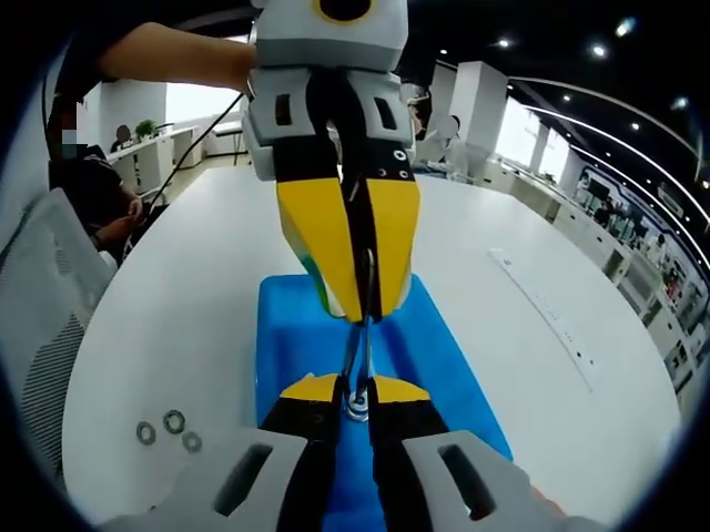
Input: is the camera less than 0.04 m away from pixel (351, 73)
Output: No.
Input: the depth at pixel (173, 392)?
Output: 0.118 m.
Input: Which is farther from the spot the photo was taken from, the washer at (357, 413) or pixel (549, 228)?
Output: Pixel (549, 228).
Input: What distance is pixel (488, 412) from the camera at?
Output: 0.100 m.
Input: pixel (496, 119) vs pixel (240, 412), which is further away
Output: Pixel (496, 119).
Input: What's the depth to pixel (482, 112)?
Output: 2.894 m.
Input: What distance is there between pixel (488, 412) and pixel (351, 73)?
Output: 0.206 m.
